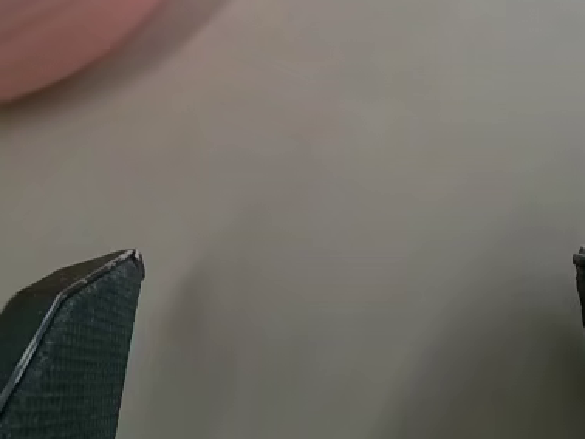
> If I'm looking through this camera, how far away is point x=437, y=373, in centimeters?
10 centimeters
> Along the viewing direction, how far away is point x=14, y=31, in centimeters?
13 centimeters
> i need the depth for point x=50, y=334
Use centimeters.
7 centimeters
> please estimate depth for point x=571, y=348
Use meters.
0.09 meters
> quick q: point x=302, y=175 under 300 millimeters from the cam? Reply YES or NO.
YES
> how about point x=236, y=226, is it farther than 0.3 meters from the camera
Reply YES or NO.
NO
